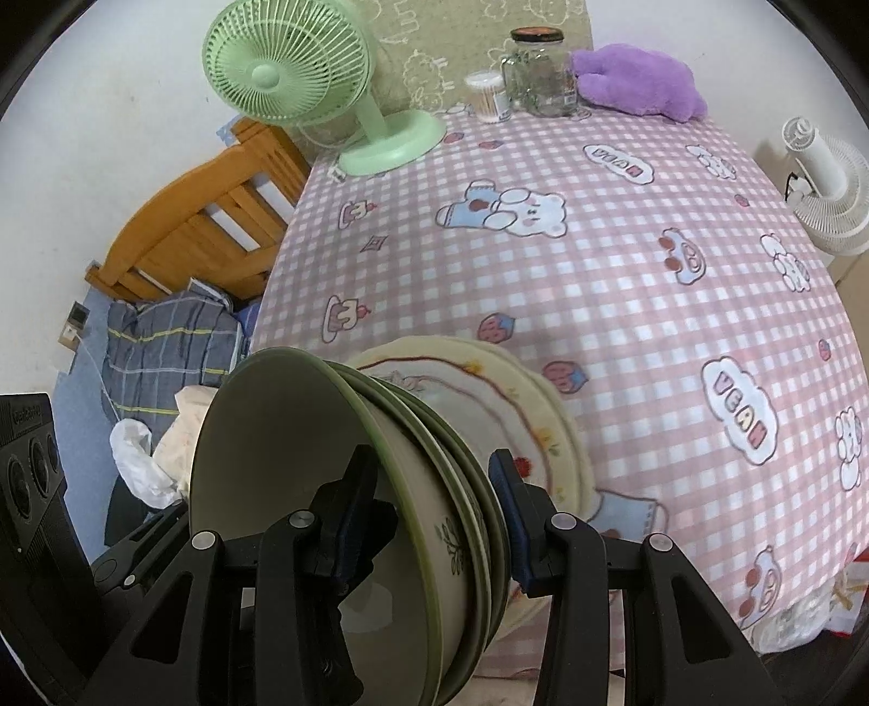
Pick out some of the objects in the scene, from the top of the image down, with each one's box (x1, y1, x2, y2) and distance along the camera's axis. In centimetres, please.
- cotton swab container: [464, 70, 512, 123]; 34.5 cm
- wooden chair: [85, 118, 310, 301]; 62.7 cm
- plaid fabric: [102, 280, 243, 446]; 71.1 cm

